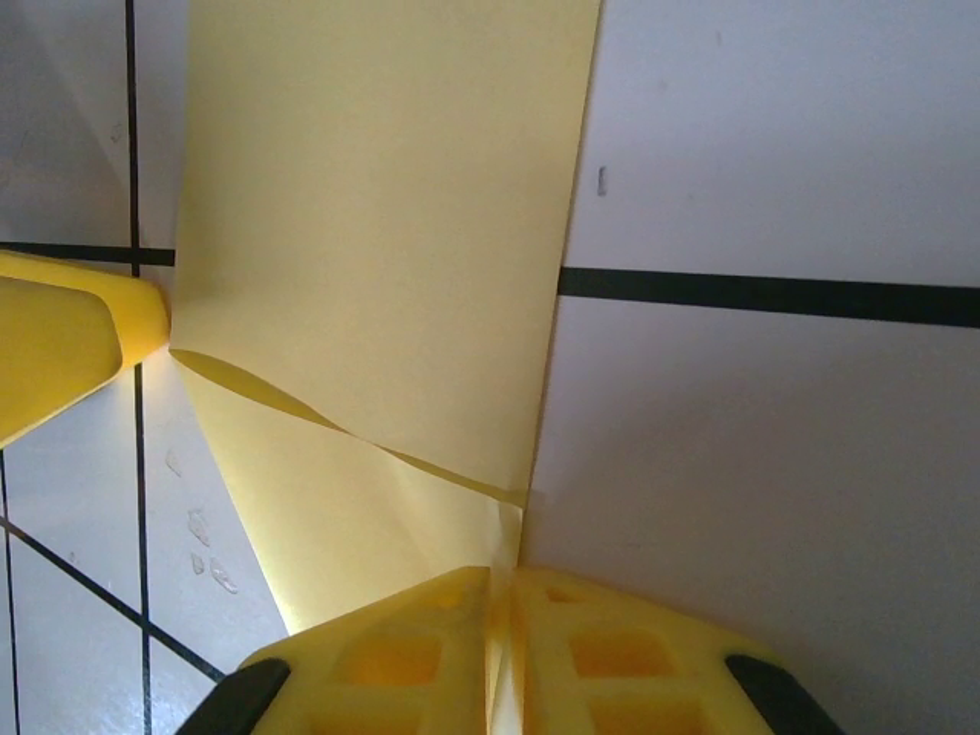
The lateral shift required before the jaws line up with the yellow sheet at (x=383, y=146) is 0.020 metres to the left.
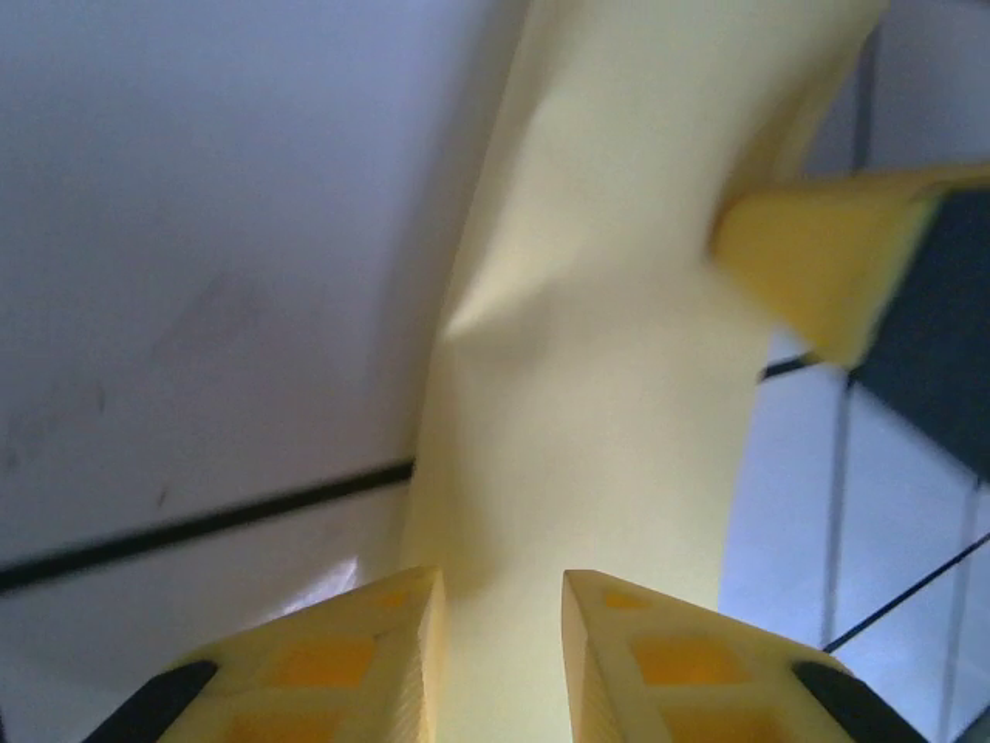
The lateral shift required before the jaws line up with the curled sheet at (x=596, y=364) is 0.019 metres to the right.
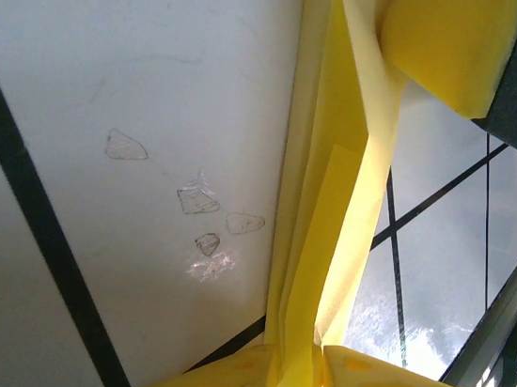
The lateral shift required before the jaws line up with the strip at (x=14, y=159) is 0.042 metres to the left.
